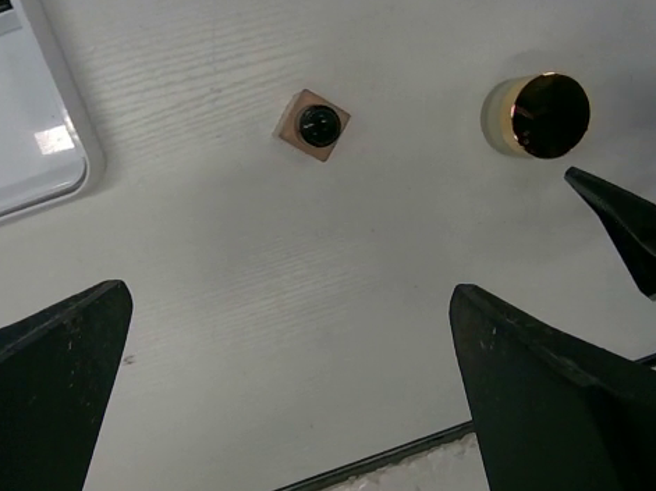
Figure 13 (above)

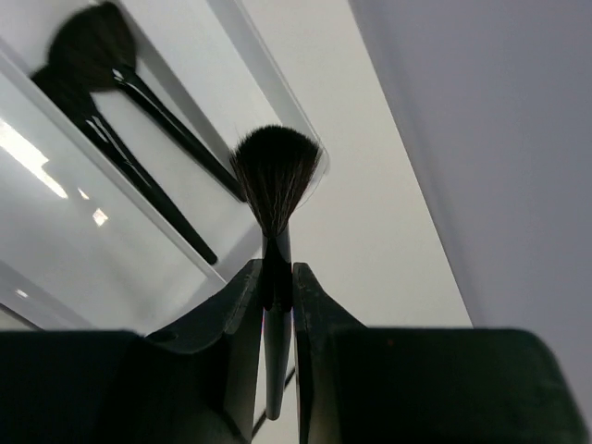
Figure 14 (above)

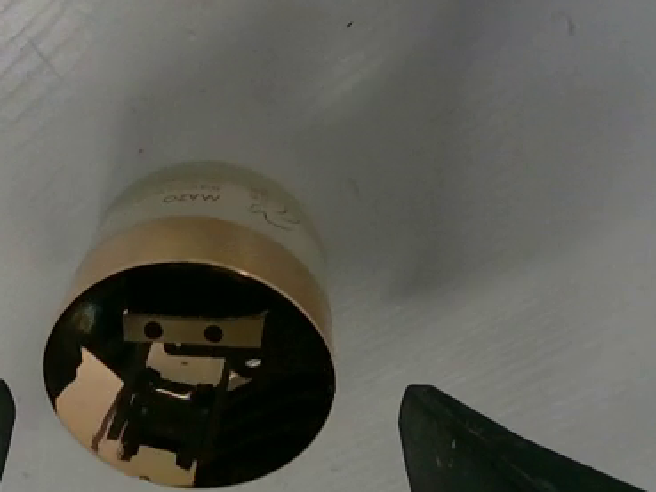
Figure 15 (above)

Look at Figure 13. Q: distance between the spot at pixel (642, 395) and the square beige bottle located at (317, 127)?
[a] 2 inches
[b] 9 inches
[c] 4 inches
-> b
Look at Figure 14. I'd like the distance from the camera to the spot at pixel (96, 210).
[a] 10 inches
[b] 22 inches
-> a
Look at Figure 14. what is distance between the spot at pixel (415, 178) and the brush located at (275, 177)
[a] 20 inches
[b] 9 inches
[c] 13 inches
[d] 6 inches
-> a
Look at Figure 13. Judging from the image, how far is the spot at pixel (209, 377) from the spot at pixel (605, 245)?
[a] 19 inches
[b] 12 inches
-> b
